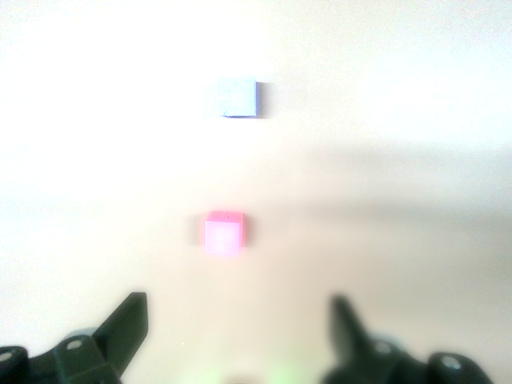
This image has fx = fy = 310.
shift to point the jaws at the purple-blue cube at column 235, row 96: left 0.026 meters, up 0.188 meters
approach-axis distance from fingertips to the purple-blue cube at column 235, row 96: 0.339 meters
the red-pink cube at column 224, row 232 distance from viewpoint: 0.541 meters
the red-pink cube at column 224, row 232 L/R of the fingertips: left
